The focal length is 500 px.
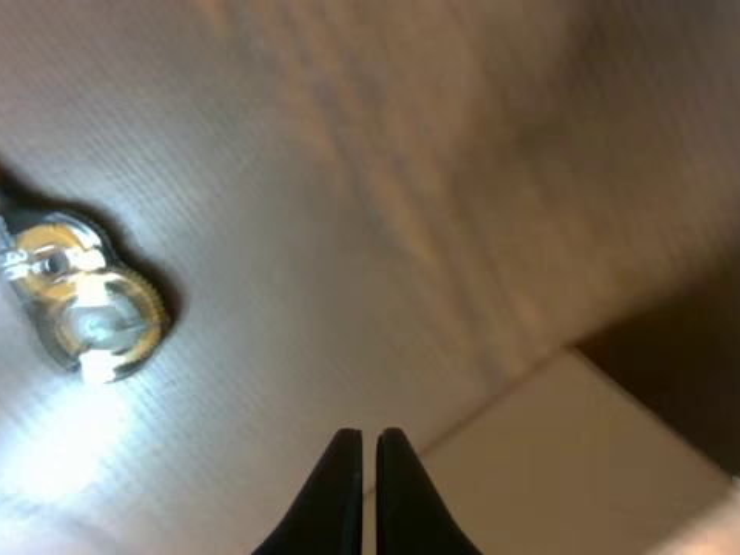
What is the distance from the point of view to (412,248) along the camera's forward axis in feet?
0.679

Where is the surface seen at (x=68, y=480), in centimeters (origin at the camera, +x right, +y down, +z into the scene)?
(-13.4, 9.0, 21.9)

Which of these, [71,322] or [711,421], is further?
[711,421]

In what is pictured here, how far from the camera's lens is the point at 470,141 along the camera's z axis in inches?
7.77

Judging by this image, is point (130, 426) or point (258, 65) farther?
point (130, 426)

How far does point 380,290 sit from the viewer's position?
21.0cm

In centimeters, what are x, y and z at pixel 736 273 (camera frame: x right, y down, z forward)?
(16.6, -0.2, 22.7)

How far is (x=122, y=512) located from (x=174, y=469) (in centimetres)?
3.4

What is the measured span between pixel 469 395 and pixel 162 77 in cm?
18.1

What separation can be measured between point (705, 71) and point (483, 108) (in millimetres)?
92

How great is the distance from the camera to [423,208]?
0.203 m

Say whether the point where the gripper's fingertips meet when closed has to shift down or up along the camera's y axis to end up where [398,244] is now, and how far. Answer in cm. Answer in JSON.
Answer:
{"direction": "up", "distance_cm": 4.7}

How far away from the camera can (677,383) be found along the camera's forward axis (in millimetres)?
239

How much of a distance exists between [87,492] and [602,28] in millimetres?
290

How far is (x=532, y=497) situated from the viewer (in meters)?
0.173

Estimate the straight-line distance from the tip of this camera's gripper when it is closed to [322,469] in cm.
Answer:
2.1

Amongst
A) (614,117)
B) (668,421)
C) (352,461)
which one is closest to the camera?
(352,461)

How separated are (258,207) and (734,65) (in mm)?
199

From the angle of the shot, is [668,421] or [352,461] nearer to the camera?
[352,461]

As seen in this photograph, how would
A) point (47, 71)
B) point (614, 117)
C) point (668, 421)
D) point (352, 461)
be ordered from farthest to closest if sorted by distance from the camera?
point (668, 421) > point (614, 117) > point (47, 71) > point (352, 461)

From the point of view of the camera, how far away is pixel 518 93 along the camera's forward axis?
0.638 ft

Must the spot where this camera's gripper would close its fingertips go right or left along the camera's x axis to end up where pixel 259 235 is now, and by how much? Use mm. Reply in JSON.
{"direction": "left", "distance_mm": 42}

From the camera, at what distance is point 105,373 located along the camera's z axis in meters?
0.198

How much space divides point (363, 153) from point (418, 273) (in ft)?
0.178

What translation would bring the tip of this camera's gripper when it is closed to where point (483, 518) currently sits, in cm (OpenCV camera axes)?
(4.3, 5.3, 8.5)

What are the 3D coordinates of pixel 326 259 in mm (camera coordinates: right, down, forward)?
(-18, -7, 204)

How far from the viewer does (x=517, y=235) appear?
21.0 centimetres
